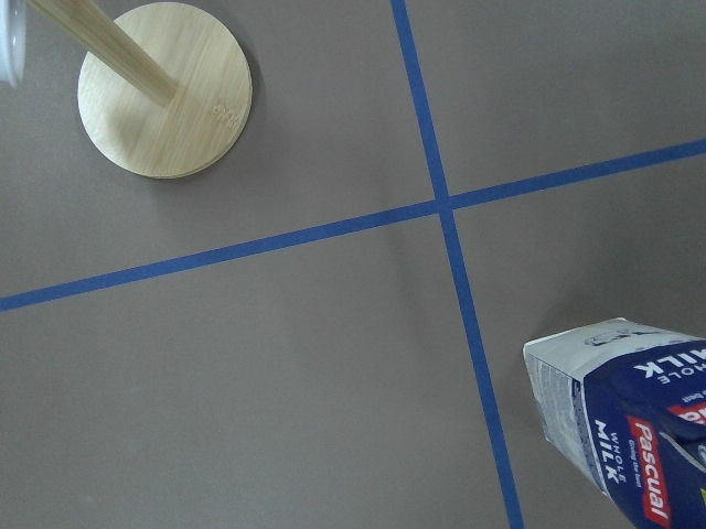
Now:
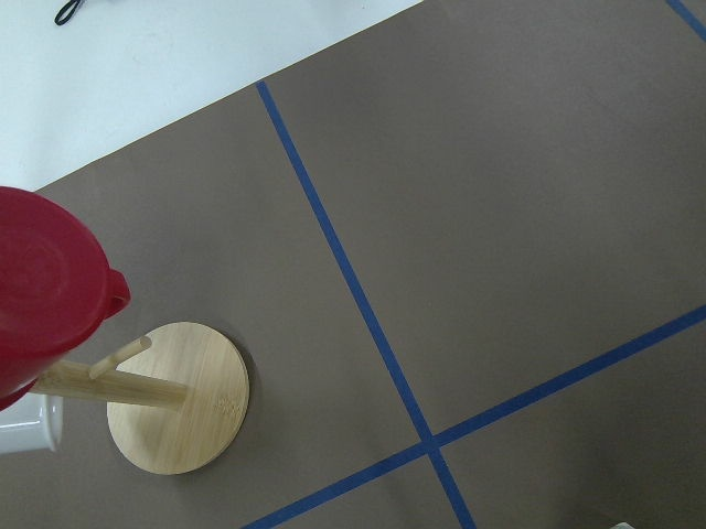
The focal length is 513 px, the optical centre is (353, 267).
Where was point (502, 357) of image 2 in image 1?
[549, 128]
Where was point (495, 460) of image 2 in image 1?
[510, 233]
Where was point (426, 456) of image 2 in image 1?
[436, 215]
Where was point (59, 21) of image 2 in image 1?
out of view
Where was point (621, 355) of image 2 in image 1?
[678, 154]
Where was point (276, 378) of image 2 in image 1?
[284, 97]
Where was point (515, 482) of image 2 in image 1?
[524, 259]
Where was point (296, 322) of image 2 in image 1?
[319, 36]
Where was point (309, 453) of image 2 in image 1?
[308, 187]
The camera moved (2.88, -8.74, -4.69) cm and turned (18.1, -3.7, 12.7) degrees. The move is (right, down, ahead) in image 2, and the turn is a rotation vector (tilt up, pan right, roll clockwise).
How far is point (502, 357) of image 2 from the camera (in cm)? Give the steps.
Match in image 1: (549, 128)
Lens distortion: small
With the camera's turn undone = (549, 128) rotated by (-18.1, 3.7, -12.7) degrees = (560, 249)
Disparity in y = 249 - 357 = -108 px
Pixels from centre = 249 - 267 = -18 px
Depth = (focal length * move down - pixels from centre * move ahead) / disparity = (513 * (-8.74) - (-18) * (-4.69)) / (-108) = (-4483.62 - 84.42) / (-108) = -4568.04 / (-108) = 42.3 cm
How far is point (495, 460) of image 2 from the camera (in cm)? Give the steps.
Match in image 1: (510, 233)
Lens distortion: small
With the camera's turn undone = (510, 233) rotated by (-18.1, 3.7, -12.7) degrees = (557, 358)
Disparity in y = 358 - 460 = -102 px
Pixels from centre = 358 - 267 = 91 px
Depth = (focal length * move down - pixels from centre * move ahead) / disparity = (513 * (-8.74) - 91 * (-4.69)) / (-102) = (-4483.62 - (-426.79)) / (-102) = -4056.83 / (-102) = 39.8 cm
